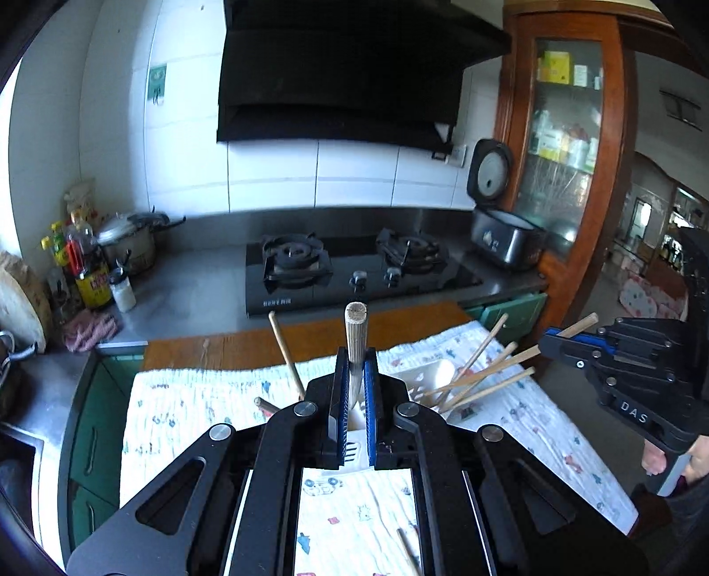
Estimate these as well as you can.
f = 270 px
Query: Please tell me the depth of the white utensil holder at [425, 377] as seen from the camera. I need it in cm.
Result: 34.0
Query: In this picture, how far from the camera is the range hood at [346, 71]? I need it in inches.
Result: 27.3
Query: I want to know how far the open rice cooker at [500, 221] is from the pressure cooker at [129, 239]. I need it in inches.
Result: 50.6
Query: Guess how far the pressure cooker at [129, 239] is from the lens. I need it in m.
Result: 0.614
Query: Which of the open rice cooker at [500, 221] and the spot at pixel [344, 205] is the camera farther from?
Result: spot at pixel [344, 205]
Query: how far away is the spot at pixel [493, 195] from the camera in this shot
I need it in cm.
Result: 107.5
